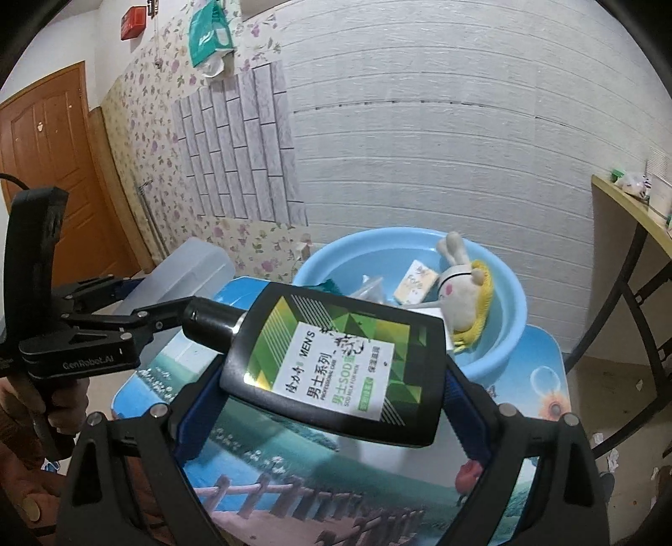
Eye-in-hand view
Please verify whether the lens is less than 20 centimeters from the surface at (x=432, y=294).
Answer: No
Which has more distance from the camera: the surface at (x=544, y=250) or the surface at (x=222, y=392)?
Answer: surface at (x=544, y=250)
How far would I have to move to get from the surface at (x=432, y=294) to the surface at (x=544, y=250) in a straight line (cm)?
Answer: 52.4
If I'm looking through this camera, how far away is the surface at (x=252, y=267) (cm)?
Answer: 118.9
